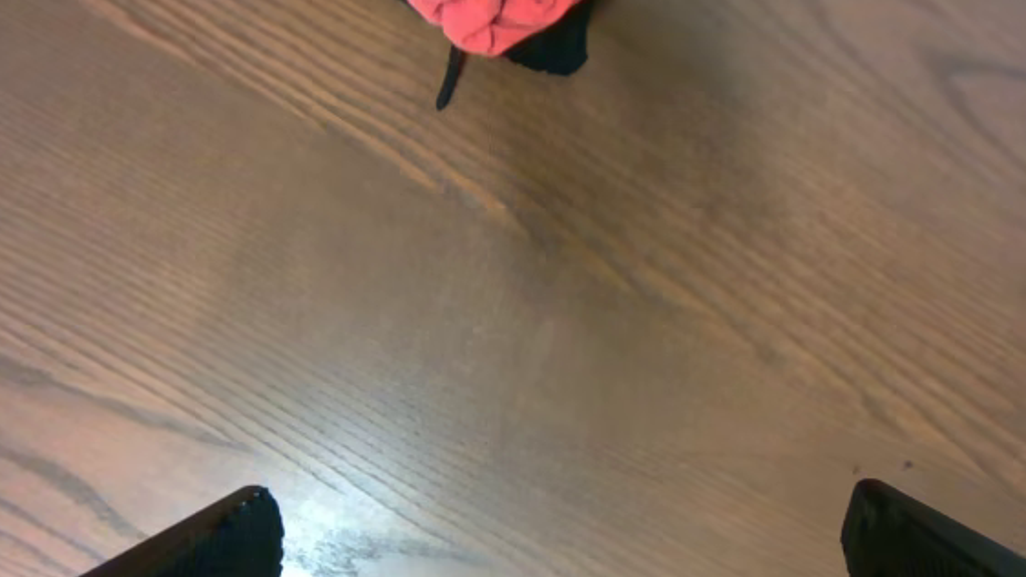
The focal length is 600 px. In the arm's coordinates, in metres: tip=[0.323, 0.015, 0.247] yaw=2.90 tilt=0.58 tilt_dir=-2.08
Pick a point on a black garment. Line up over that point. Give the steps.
Black garment: at (559, 48)
Spot straight below the gripper: (474, 402)
Offset right in the image: about 0.049 m
Offset up in the image: about 0.221 m
Image right, in the arm's axes = (cos(yaw), sin(yaw)) = (cos(2.90), sin(2.90)) = (-0.971, 0.239)
Image up, in the arm's axes = (-sin(yaw), cos(yaw)) = (-0.239, -0.971)
Move = offset right * image right + offset up * image up = 0.049 * (-0.971, 0.239) + 0.221 * (-0.239, -0.971) = (-0.100, -0.203) m
Target = tip + move = (0.323, 0.015) + (-0.100, -0.203) = (0.223, -0.188) m
Length of the move = sqrt((-0.100)^2 + (-0.203)^2) = 0.226 m
Lined up before the move (within 0.02 m)? 0.226 >= 0.02, so no
